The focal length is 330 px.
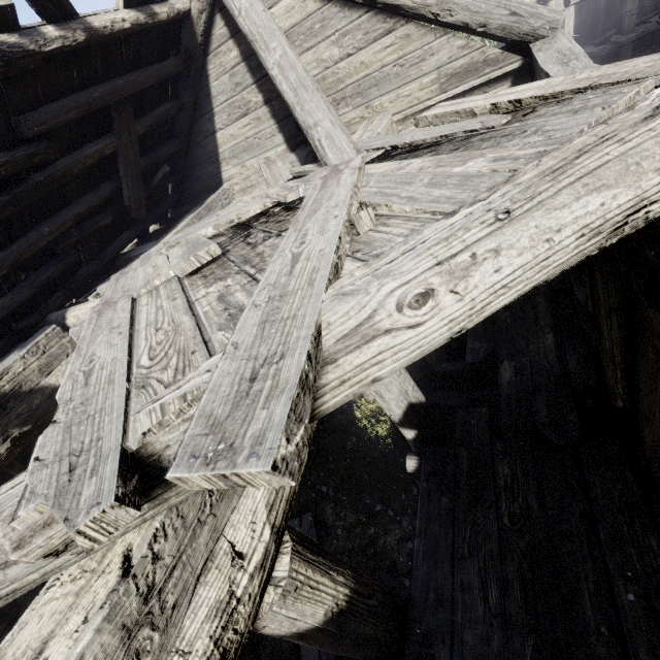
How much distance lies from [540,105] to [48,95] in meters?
5.42

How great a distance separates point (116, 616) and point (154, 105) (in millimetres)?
7366

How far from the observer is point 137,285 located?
117 inches

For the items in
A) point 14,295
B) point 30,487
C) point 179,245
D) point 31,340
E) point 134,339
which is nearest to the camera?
point 30,487

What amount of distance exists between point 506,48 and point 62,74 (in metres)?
6.16

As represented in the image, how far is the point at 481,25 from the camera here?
4645mm

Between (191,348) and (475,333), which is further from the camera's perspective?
(475,333)

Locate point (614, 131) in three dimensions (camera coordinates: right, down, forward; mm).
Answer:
(1011, -707, 1175)

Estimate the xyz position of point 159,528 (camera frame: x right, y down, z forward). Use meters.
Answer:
(-0.70, 0.81, 1.35)

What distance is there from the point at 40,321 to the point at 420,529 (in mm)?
5998

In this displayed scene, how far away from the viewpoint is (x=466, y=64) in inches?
199

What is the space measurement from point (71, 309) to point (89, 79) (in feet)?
10.3

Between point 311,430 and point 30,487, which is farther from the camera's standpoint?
point 311,430

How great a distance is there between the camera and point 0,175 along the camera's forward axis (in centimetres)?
377

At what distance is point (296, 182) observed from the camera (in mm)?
3432

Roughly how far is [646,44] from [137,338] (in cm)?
2476

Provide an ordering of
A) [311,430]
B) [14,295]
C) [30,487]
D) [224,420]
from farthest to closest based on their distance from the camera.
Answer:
[14,295] > [311,430] > [30,487] > [224,420]

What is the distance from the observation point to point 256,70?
5.95 meters

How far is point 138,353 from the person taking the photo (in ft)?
5.76

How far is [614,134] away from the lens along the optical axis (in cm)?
117

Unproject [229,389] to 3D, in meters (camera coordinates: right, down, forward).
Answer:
(-0.33, 0.19, 1.07)

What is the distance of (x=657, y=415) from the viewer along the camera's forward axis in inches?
96.5

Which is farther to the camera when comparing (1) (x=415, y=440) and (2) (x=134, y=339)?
(1) (x=415, y=440)
